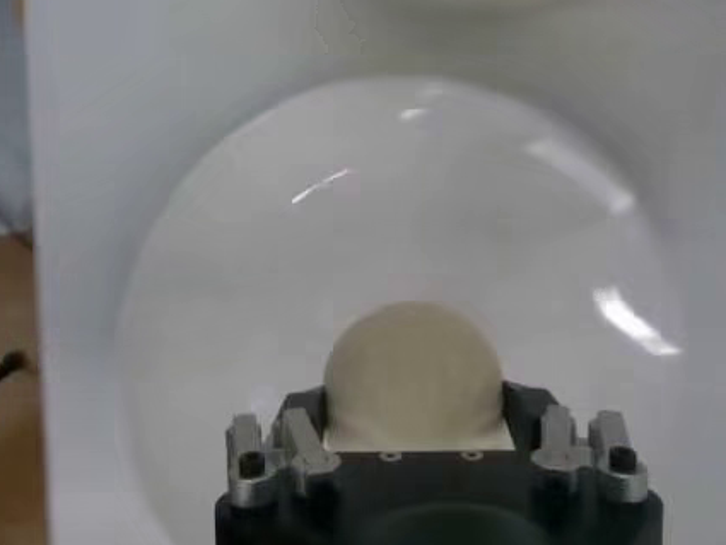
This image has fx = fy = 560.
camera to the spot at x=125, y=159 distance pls 31.1 cm
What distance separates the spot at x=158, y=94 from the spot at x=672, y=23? 30.7 cm
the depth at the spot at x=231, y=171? 29.6 cm
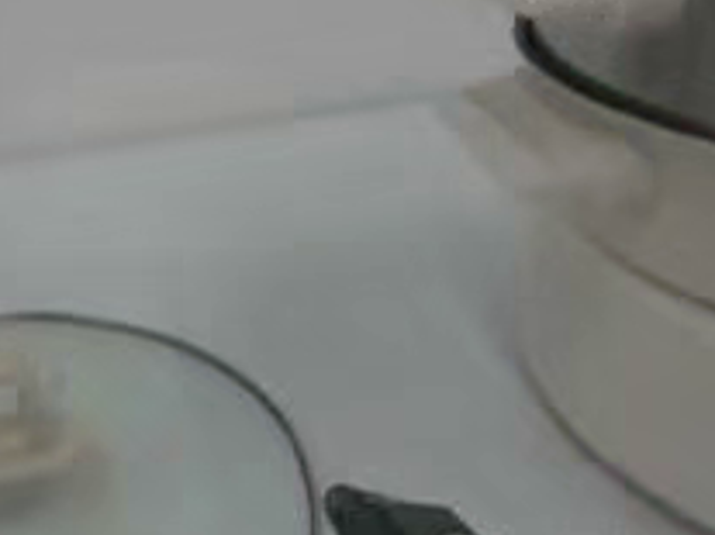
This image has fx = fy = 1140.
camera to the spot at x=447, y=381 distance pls 50.3 cm
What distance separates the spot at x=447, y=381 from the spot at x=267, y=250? 13.8 cm
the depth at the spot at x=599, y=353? 43.1 cm
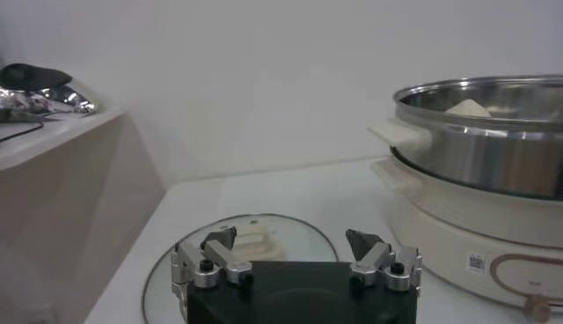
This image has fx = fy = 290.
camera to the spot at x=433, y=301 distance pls 34.8 cm
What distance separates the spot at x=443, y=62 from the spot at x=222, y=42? 50.4 cm
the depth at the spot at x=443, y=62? 66.1 cm
